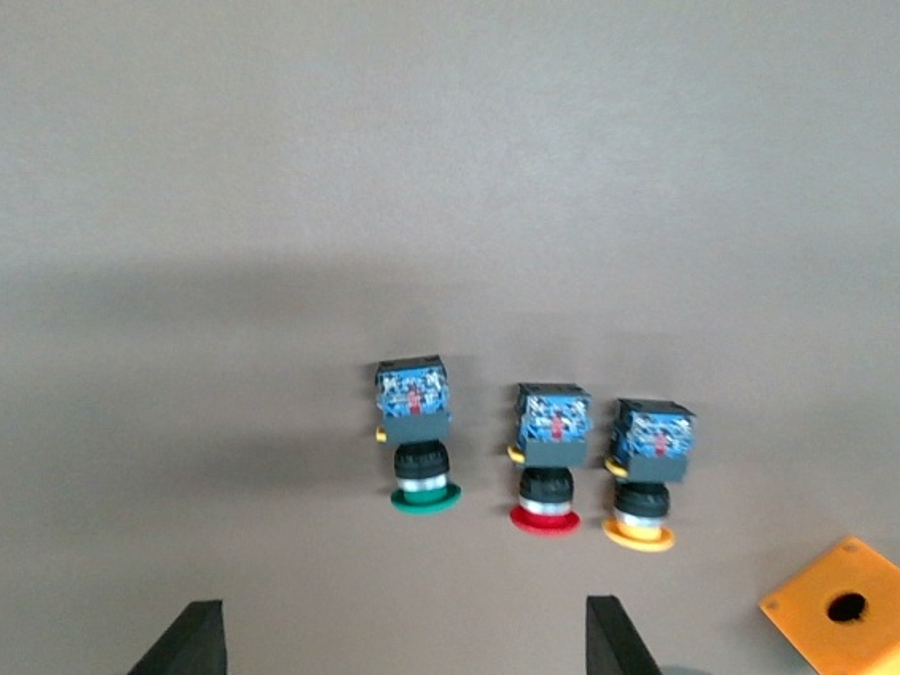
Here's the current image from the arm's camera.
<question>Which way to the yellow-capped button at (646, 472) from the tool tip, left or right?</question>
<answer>Easy: right.</answer>
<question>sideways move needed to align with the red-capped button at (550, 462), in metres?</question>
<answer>Estimate: 0.066 m right.</answer>
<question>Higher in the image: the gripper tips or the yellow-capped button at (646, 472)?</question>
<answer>In the image, the yellow-capped button at (646, 472) appears higher than the gripper tips.</answer>
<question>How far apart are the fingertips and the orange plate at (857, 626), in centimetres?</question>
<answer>29.1 cm from the fingertips.</answer>
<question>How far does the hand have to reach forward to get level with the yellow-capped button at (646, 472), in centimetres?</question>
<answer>Looks like 15.3 cm.</answer>
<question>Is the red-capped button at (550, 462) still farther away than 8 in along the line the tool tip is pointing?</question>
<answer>no</answer>
